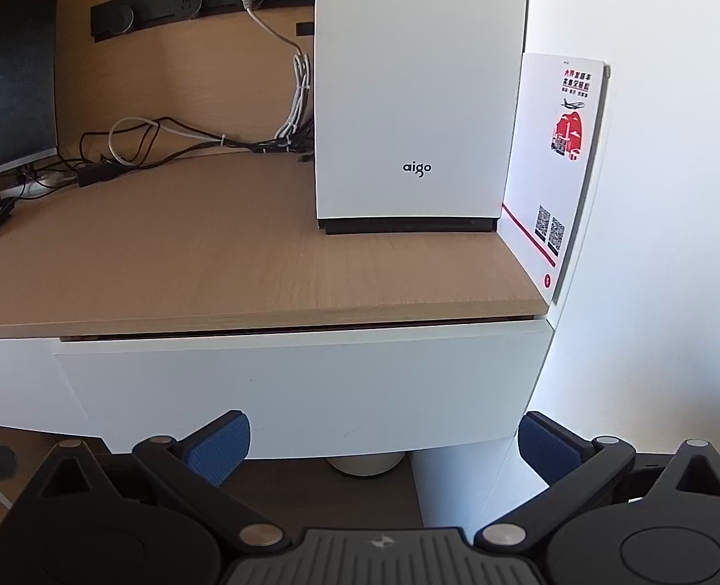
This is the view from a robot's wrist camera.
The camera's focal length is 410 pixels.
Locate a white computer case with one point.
x=417, y=86
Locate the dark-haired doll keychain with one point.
Dark-haired doll keychain not found.
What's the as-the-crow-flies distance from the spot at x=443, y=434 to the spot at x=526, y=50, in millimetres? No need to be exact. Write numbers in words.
Three hundred ninety-seven millimetres.
